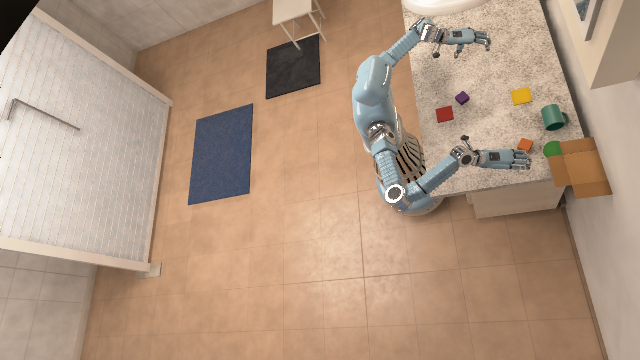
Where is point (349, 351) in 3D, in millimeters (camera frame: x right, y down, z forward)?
(203, 1180, 2619)

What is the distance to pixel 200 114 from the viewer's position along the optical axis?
13.283 feet

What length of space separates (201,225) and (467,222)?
2309 mm

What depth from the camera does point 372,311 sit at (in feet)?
8.68

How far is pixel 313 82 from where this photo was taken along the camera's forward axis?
138.78 inches

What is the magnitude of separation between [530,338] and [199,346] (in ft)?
7.96

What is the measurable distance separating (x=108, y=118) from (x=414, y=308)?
10.150 feet

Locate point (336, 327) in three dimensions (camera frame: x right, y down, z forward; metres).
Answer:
(0.118, 1.050, 2.710)

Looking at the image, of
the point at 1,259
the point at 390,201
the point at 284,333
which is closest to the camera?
the point at 390,201

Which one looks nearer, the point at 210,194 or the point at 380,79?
the point at 380,79

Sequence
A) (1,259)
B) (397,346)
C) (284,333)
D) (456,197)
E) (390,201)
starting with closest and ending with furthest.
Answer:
(390,201)
(397,346)
(456,197)
(284,333)
(1,259)

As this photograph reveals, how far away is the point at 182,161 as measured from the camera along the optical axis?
392.1 cm

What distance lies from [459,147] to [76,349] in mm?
3923

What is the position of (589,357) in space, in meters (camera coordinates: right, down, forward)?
(1.482, 0.976, 2.092)

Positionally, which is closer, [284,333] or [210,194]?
[284,333]

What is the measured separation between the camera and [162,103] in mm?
4174

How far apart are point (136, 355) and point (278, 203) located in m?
1.84

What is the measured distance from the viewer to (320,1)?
3880 mm

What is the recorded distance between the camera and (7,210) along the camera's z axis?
8.573 ft

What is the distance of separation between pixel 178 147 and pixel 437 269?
2.87 m

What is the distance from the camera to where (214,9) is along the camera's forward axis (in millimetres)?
4343

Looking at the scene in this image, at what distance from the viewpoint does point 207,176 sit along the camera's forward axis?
12.084 ft

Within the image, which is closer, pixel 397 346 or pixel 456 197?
pixel 397 346
